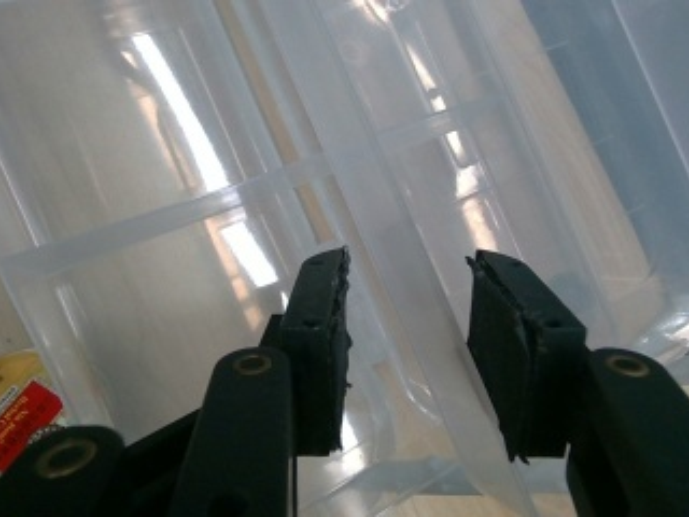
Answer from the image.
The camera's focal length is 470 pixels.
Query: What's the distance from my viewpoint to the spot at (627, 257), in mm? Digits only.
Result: 351
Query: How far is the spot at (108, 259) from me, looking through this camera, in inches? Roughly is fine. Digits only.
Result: 10
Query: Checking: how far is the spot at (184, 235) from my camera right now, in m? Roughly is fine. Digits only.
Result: 0.26
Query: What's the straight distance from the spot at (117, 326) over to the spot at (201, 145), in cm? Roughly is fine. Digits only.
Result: 11
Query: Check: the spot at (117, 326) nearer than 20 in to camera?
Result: yes
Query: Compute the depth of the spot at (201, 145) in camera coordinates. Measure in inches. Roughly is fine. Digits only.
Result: 11
